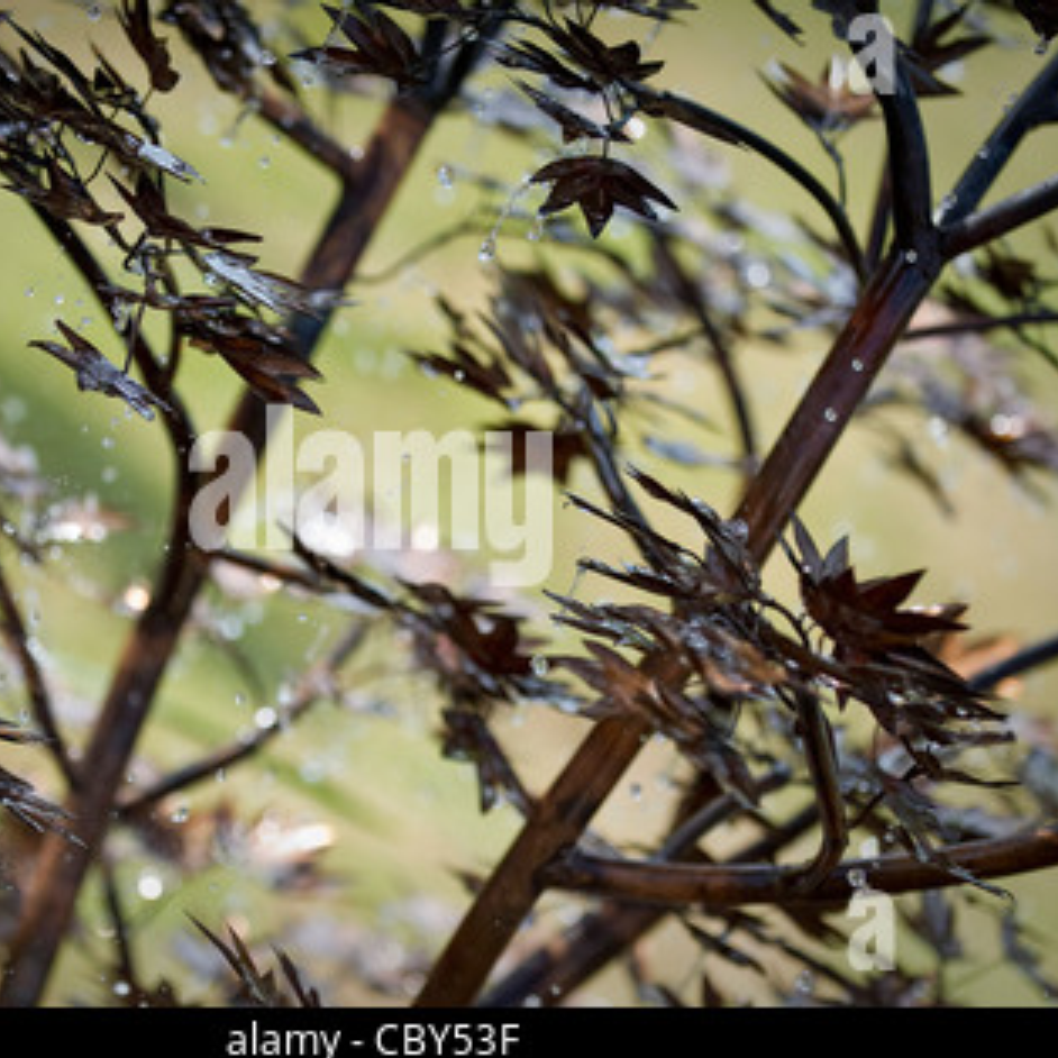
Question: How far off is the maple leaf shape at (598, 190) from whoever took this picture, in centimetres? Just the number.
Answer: 97.6

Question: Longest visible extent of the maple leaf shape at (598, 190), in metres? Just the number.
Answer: 0.060

